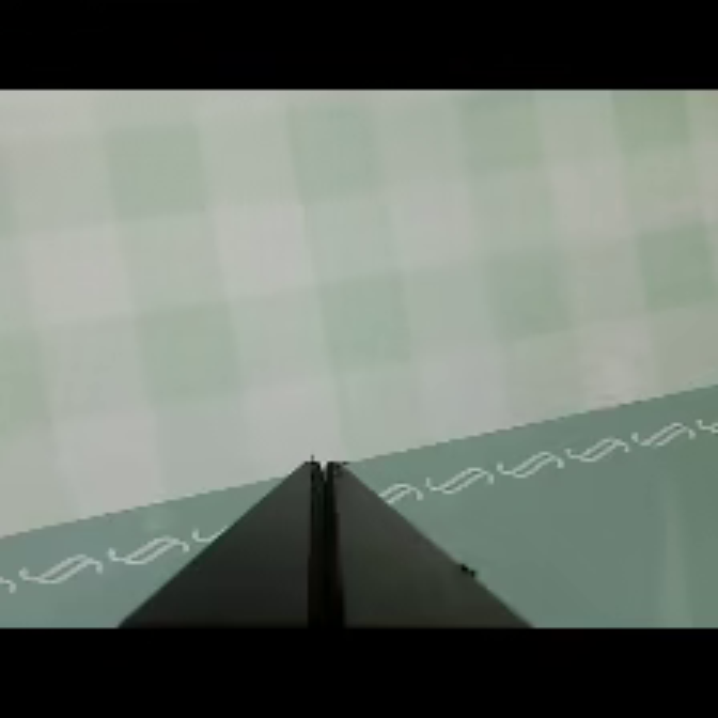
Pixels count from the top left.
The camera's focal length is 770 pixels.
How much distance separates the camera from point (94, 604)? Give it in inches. Approx. 12.3 in.
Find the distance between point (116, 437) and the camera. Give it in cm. Approx. 31.5 cm.
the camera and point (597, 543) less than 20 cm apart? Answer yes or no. No.
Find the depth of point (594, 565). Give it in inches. Approx. 14.1 in.
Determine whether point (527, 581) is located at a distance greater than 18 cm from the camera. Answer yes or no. Yes.
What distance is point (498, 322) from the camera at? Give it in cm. Approx. 35.0 cm.
